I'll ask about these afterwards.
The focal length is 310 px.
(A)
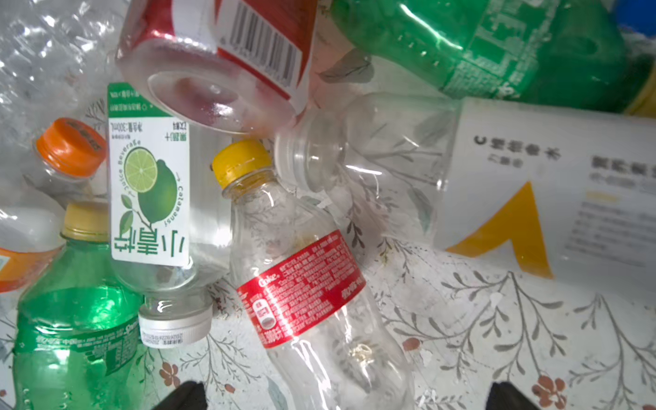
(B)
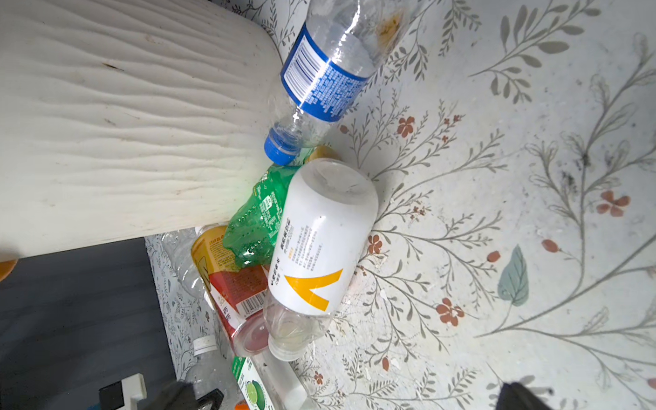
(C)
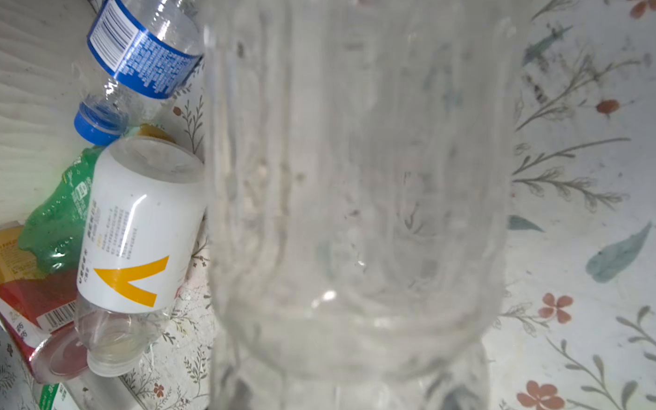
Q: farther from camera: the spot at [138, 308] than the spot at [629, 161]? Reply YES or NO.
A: YES
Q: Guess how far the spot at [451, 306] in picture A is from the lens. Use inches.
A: 7.0 inches
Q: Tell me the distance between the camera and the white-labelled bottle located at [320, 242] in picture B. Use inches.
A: 8.4 inches
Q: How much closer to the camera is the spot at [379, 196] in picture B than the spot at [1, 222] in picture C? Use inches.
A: 2.0 inches
